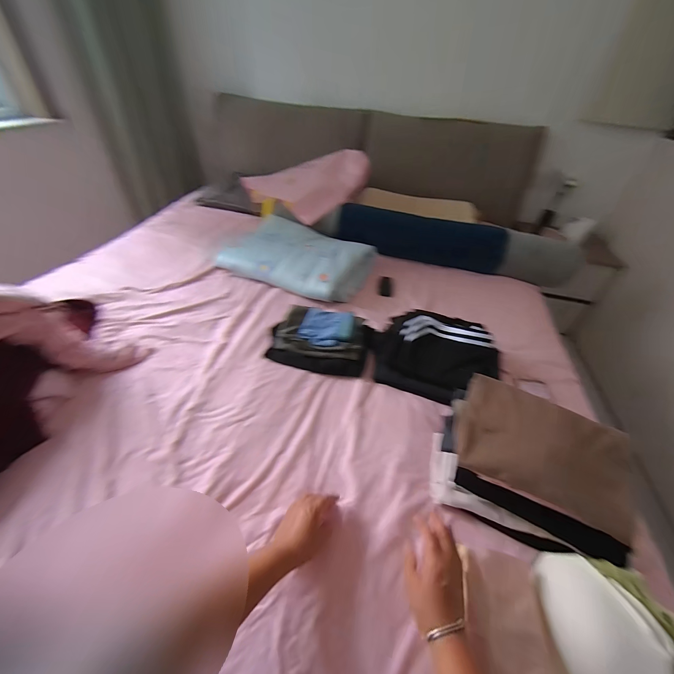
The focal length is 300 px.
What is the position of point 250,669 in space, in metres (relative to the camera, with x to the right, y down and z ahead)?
(-0.119, 0.459, 0.415)

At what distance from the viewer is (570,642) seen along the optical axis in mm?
411

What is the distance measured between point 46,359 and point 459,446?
3.166 feet

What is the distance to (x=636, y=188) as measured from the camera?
1.504 m

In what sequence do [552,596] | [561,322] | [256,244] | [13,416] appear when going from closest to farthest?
[552,596] < [13,416] < [256,244] < [561,322]

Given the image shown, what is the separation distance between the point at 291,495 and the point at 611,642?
1.614 feet

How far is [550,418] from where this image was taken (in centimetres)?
52.6

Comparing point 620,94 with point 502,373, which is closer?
point 502,373

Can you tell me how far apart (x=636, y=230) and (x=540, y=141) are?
0.664m

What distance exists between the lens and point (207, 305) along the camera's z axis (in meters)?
0.991

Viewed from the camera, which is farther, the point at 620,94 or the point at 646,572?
the point at 620,94

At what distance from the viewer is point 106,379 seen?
774 mm

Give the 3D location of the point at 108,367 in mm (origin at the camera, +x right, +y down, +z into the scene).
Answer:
(-595, 79, 784)

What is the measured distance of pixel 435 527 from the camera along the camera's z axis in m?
0.458

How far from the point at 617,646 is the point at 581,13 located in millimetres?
2485

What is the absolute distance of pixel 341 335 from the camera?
2.749ft

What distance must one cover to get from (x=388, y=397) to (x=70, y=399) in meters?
0.765

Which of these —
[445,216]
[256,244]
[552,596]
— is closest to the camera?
[552,596]

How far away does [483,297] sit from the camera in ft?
3.725

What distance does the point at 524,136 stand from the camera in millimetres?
1487

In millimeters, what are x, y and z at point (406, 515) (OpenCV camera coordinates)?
(132, 335, 567)

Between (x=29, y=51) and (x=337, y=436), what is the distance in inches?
72.15
